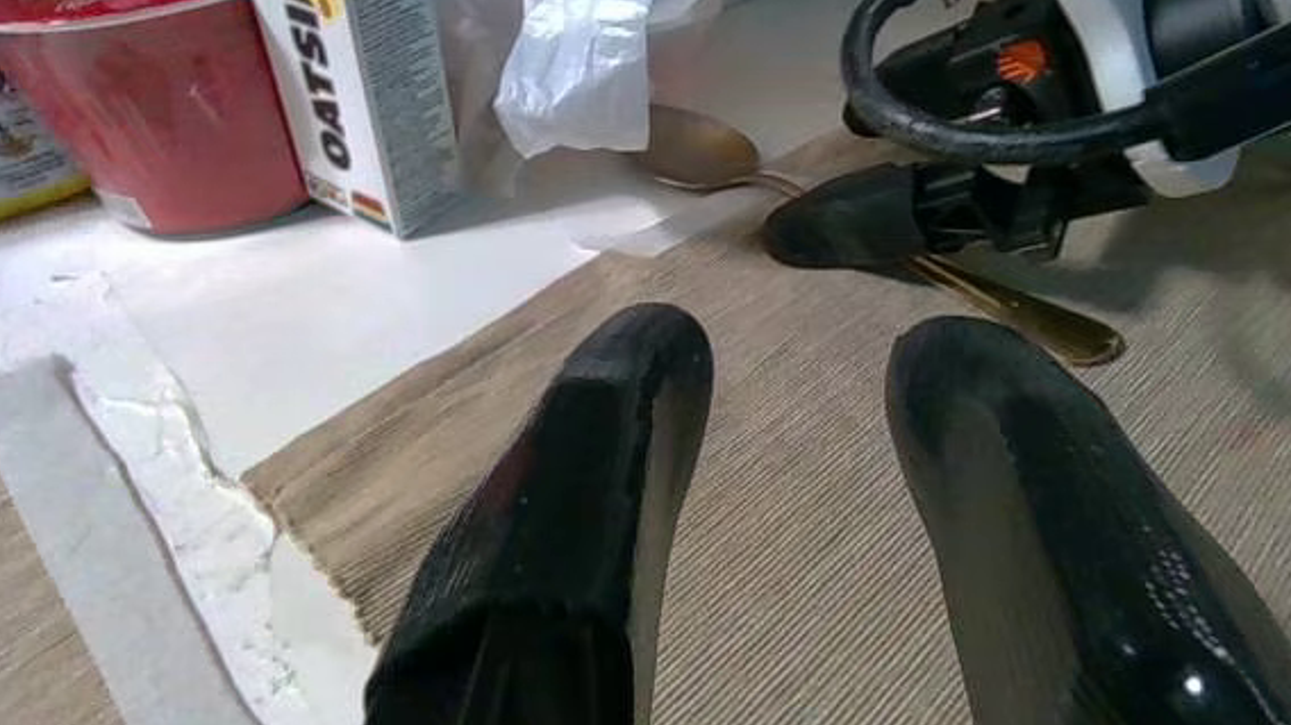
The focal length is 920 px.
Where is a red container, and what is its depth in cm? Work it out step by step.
Pixel: (142, 64)
Edge pixels: (49, 123), (267, 60)
Span in pixels = sqrt((267 - 49)**2 + (123 - 60)**2) = 227 px
True span ~ 7.4 cm
Depth = focal length * true span / span in pixels = 920 * 7.4 / 227 = 30.0 cm
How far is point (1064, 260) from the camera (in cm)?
26.1
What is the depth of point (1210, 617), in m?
0.06
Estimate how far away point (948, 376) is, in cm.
8.8
